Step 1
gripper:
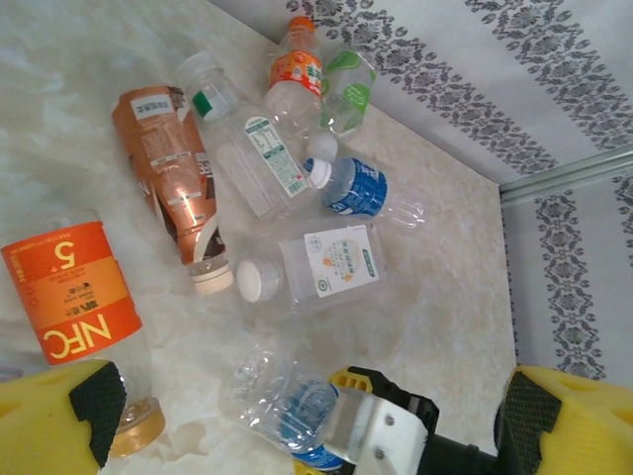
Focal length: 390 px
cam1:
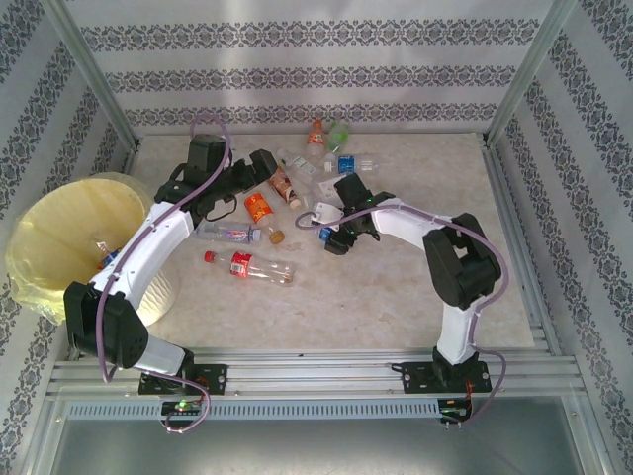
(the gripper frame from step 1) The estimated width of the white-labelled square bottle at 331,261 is 3.3 inches.
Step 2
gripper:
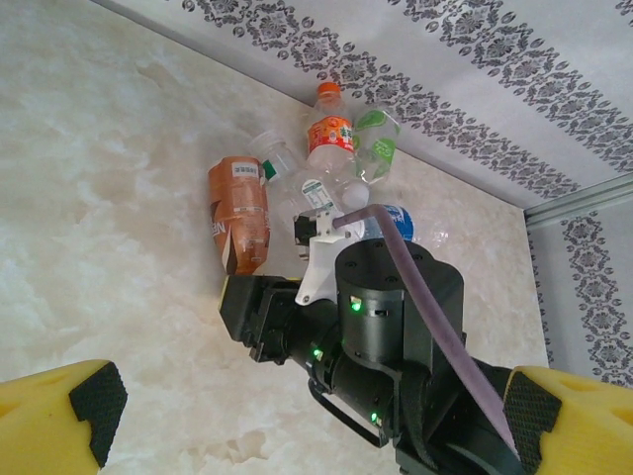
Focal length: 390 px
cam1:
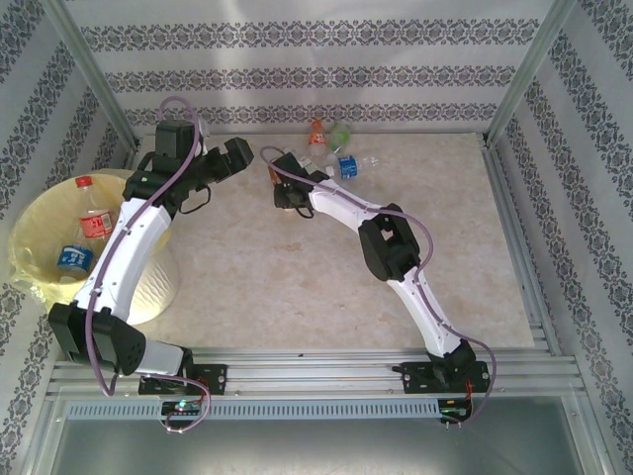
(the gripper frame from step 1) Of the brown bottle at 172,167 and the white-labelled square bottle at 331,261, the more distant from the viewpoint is the white-labelled square bottle.
